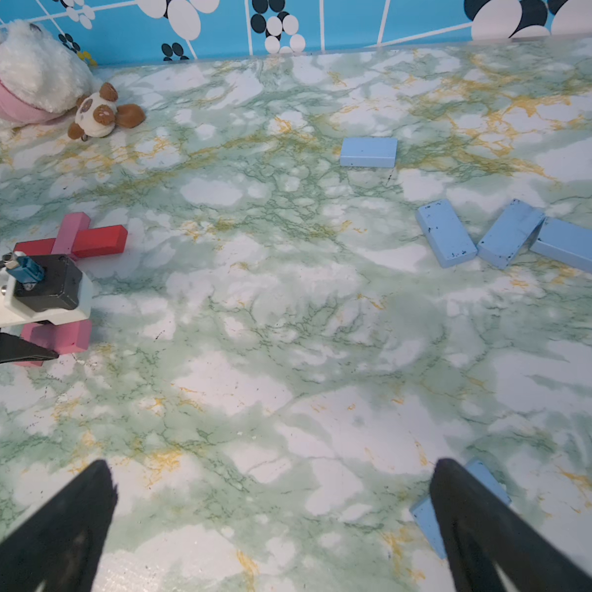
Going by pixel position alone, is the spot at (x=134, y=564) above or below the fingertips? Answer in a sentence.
In the shot, the spot at (x=134, y=564) is below the fingertips.
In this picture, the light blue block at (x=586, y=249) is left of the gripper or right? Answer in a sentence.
To center on the light blue block at (x=586, y=249), the arm must translate right.
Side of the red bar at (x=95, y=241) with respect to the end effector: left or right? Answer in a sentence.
In this image, the red bar at (x=95, y=241) sits on the gripper's left.
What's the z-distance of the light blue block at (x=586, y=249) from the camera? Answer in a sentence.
In this image, the depth of the light blue block at (x=586, y=249) is roughly 27.9 centimetres.
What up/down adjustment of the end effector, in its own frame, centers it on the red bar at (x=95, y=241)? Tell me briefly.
It's 4.1 centimetres down.
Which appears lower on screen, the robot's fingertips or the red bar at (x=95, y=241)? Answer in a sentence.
The robot's fingertips are lower in the picture.
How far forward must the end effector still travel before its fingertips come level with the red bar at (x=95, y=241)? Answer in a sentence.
The red bar at (x=95, y=241) lies ahead of the gripper tips, along the gripper axis, by 31.5 centimetres.
